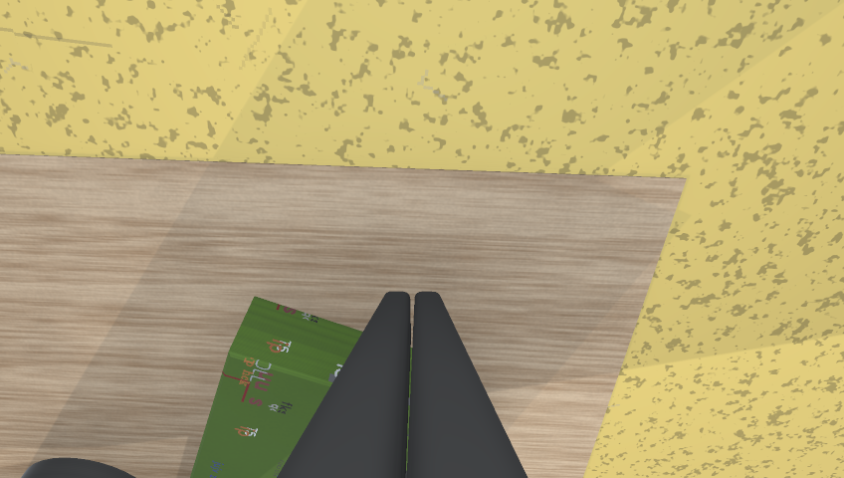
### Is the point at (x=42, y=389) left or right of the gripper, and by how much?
11.0 cm to the left

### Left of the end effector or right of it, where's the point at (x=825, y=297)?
right

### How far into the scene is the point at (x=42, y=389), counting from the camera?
15.2 cm

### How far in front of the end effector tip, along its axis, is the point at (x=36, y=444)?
1.6 cm

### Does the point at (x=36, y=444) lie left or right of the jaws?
left

